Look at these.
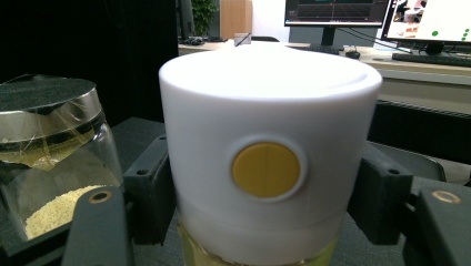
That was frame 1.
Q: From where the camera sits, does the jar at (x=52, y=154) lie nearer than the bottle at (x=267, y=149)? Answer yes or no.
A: no
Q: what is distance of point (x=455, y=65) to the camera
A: Point (x=455, y=65) has a depth from the camera of 117.5cm.
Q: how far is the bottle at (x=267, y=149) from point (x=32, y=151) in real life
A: The real-world distance between point (x=32, y=151) and the bottle at (x=267, y=149) is approximately 10.8cm.
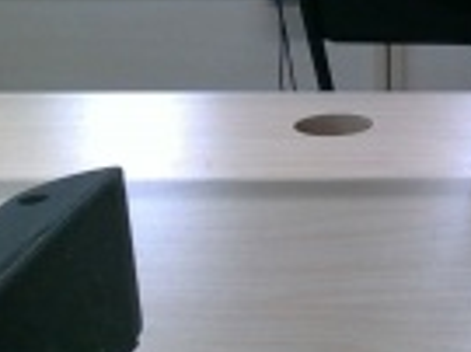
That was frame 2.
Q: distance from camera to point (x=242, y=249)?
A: Looking through the camera, point (x=242, y=249) is about 32.3cm away.
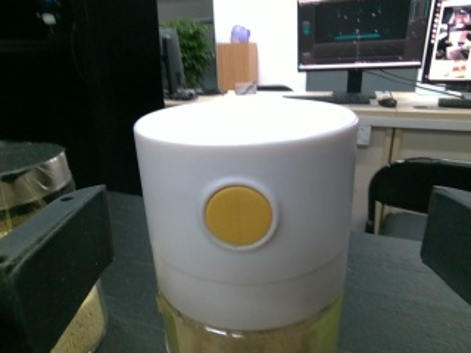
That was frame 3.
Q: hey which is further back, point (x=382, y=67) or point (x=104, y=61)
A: Of the pair point (x=382, y=67) and point (x=104, y=61), the one farther out is point (x=382, y=67).
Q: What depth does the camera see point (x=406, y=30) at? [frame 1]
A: The scene depth at point (x=406, y=30) is 133.2cm.
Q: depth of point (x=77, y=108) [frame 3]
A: The photo places point (x=77, y=108) at a depth of 145.5cm.
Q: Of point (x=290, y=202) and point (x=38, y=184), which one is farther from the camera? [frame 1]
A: Between point (x=290, y=202) and point (x=38, y=184), the one that lies farther from the camera is point (x=38, y=184).
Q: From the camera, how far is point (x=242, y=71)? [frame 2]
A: In camera coordinates, point (x=242, y=71) has a depth of 162.4cm.
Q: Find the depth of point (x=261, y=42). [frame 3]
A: Point (x=261, y=42) has a depth from the camera of 439.1cm.
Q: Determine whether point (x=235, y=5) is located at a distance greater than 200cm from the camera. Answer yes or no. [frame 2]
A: no
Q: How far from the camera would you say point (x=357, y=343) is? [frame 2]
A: Point (x=357, y=343) appears at a camera distance of 24.5cm.
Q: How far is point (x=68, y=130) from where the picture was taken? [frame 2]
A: The camera is separated from point (x=68, y=130) by 50.9cm.
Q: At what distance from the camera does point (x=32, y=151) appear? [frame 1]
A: The distance between the lens and point (x=32, y=151) is 10.5cm.
